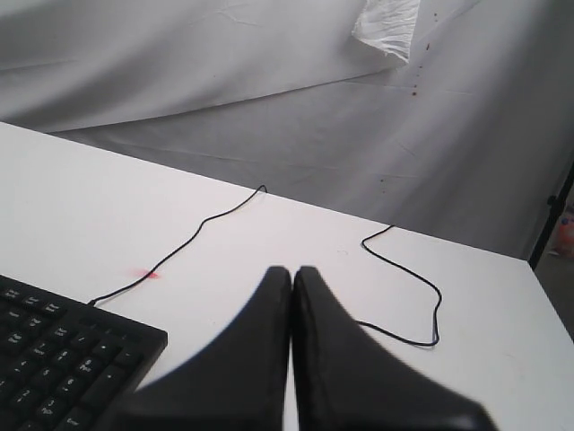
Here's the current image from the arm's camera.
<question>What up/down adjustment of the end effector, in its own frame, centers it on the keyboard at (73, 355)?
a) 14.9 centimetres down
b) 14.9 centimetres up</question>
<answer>a)</answer>
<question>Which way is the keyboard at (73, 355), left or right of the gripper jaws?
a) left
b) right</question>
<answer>a)</answer>
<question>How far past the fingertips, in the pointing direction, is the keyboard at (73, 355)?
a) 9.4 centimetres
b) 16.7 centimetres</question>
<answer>b)</answer>
